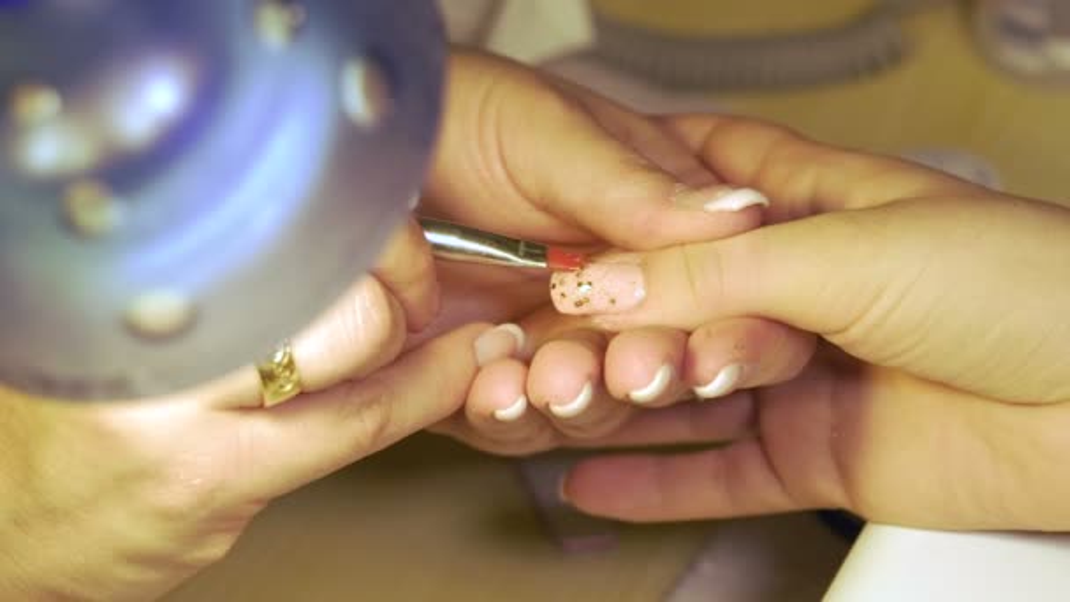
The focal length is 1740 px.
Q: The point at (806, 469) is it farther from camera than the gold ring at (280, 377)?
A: Yes
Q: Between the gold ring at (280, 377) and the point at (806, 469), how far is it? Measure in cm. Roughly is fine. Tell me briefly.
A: Going straight from the point at (806, 469) to the gold ring at (280, 377) covers 16 centimetres.
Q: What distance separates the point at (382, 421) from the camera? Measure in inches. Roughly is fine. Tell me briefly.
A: The point at (382, 421) has a depth from the camera of 16 inches.
